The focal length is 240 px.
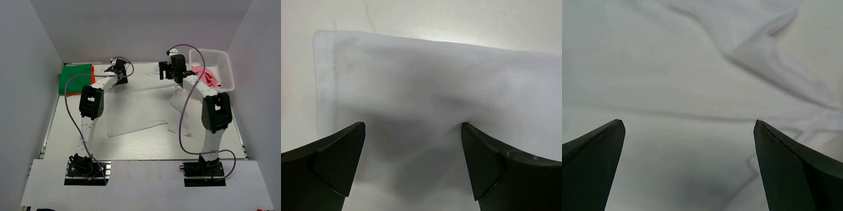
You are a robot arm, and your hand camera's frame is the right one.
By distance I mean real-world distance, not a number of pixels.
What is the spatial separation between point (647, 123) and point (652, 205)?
94 millimetres

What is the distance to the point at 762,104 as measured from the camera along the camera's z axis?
0.945 ft

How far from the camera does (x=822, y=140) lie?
0.285 meters

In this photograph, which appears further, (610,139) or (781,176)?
(610,139)

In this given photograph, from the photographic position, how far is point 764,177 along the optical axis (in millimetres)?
131

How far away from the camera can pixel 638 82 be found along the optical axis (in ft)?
0.950

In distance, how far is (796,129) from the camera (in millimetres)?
286

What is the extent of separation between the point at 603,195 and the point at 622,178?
172 mm

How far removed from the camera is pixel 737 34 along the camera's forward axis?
29.4 cm

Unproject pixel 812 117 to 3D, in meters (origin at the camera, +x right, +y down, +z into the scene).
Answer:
(0.130, 0.014, 0.287)

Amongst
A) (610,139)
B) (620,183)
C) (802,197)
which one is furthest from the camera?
(620,183)

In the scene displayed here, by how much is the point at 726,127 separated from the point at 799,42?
13.5cm

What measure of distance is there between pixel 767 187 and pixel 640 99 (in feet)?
0.658

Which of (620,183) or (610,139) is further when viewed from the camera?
(620,183)

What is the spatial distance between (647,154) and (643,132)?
0.026 m

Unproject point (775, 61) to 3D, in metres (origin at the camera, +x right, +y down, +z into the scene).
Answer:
(0.088, -0.053, 0.292)

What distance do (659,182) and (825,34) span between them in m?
0.268

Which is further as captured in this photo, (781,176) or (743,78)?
(743,78)

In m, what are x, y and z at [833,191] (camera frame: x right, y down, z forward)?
(0.035, 0.023, 0.065)

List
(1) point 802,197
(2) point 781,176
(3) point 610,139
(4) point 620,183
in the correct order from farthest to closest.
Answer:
1. (4) point 620,183
2. (3) point 610,139
3. (2) point 781,176
4. (1) point 802,197

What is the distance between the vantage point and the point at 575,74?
29.0cm

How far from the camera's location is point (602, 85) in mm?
289

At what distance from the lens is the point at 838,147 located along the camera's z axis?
285 mm
